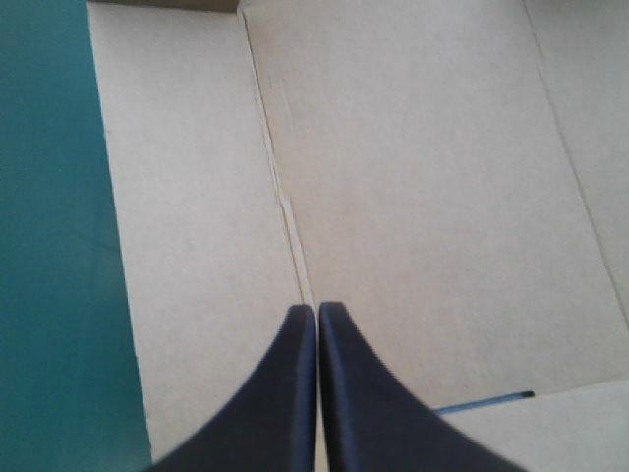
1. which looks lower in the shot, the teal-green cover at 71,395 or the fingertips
the teal-green cover at 71,395
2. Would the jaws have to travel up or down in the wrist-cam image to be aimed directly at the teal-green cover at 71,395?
down
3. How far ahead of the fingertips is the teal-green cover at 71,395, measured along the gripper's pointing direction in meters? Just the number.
0.158
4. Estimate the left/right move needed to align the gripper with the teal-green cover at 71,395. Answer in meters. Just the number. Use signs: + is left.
0.156
